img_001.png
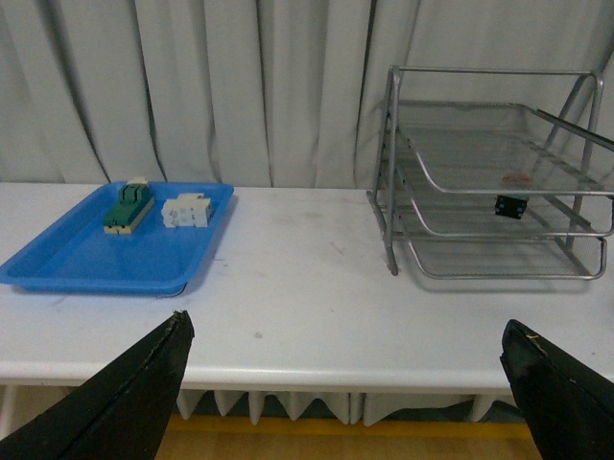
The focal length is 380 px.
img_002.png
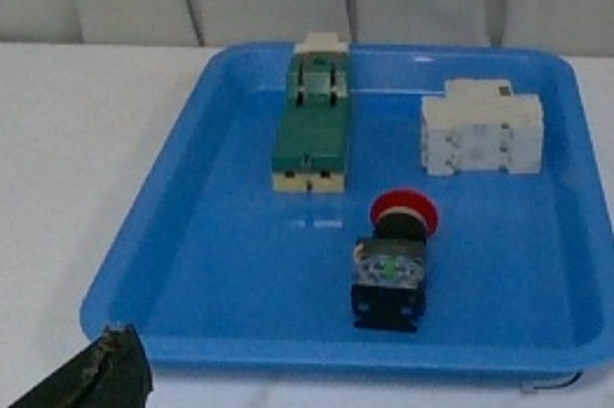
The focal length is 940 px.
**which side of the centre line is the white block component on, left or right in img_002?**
Right.

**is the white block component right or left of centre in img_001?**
Left.

